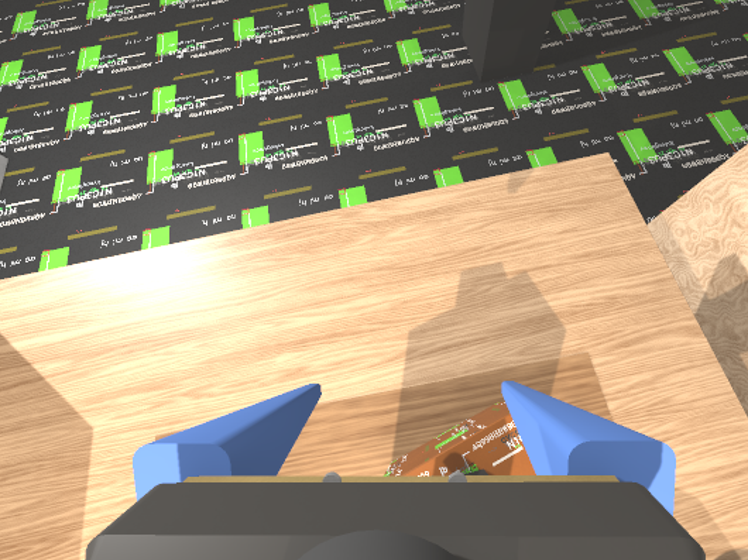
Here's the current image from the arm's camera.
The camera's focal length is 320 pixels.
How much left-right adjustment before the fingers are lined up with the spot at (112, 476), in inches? left: 10.9in
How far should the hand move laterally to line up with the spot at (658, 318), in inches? right: 9.4in
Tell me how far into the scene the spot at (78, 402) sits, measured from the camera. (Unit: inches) approximately 12.5in
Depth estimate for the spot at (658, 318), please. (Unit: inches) approximately 12.7in
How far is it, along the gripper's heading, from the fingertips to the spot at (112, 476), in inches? approximately 4.0in
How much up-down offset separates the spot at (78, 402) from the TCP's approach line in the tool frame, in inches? down: 2.9in
